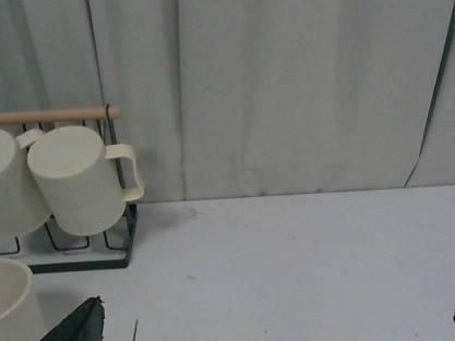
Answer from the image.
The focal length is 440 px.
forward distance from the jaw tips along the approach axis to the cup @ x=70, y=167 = 30.4 centimetres
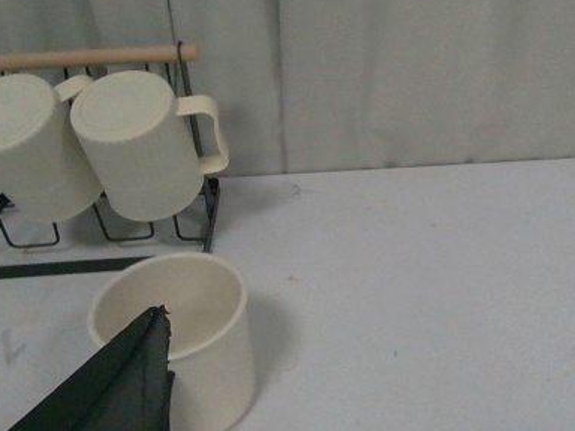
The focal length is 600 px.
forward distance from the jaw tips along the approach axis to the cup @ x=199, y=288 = 23.3 centimetres
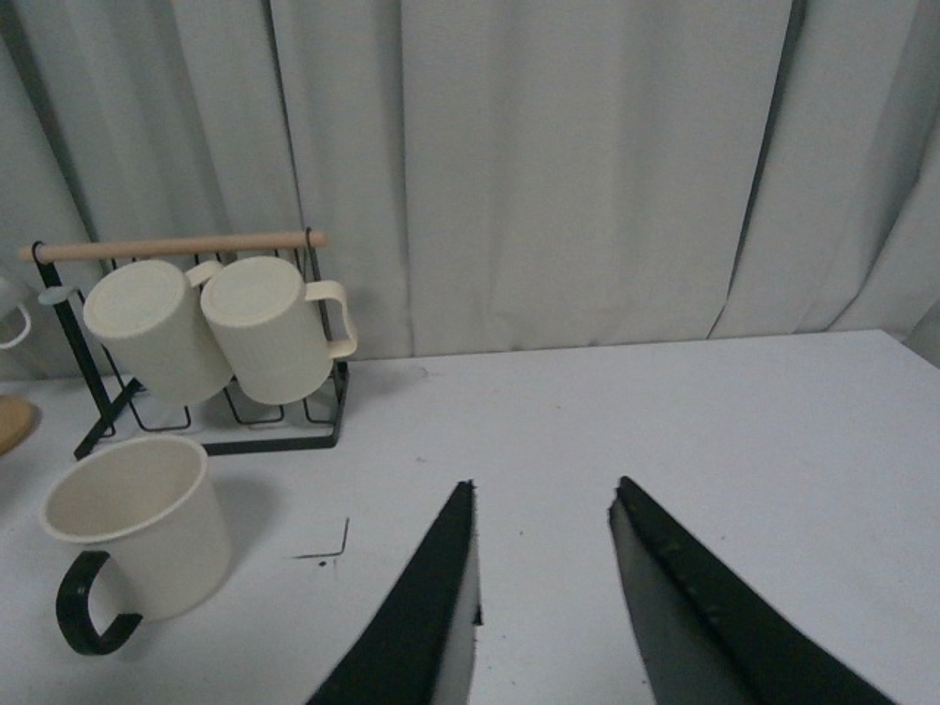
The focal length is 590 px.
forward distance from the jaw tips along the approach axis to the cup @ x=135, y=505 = 22.3 centimetres
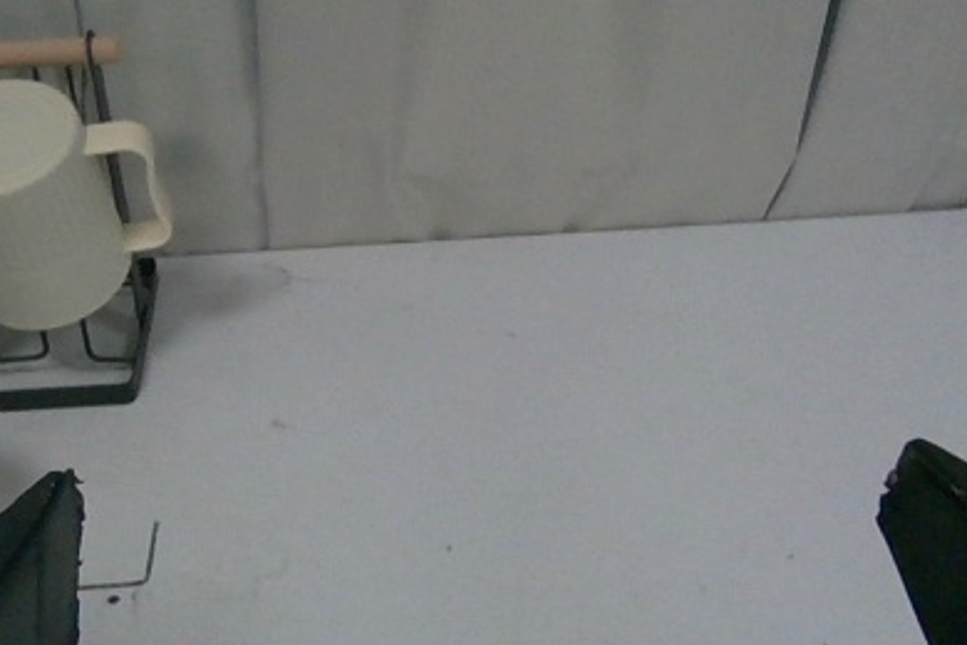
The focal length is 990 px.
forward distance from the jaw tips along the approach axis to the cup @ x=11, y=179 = 30.2 centimetres
